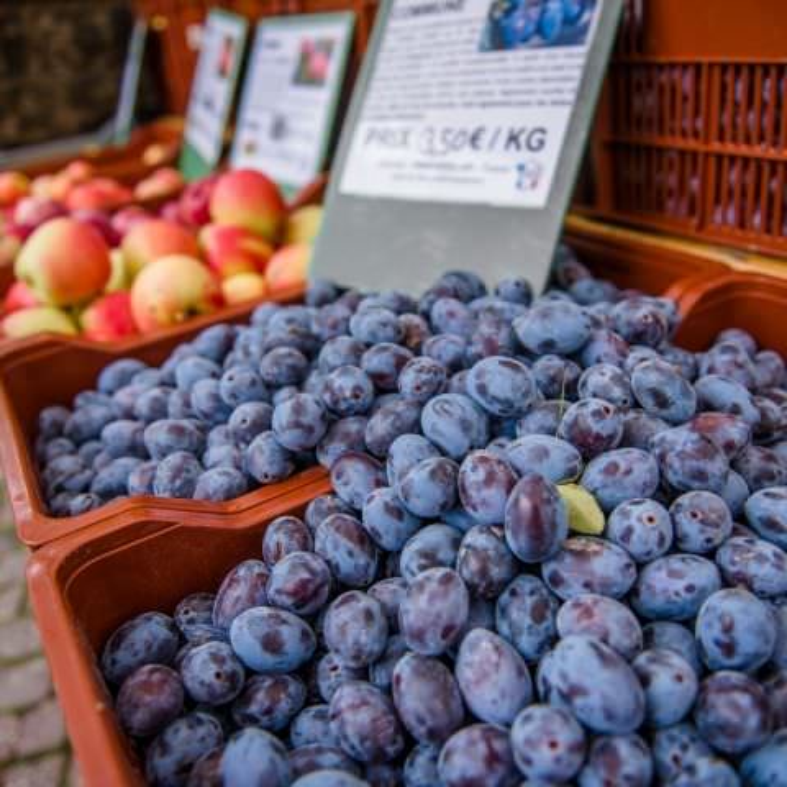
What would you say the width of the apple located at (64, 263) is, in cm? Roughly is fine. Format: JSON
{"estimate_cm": 7}
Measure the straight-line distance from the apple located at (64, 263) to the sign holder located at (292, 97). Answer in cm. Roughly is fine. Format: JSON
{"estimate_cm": 30}
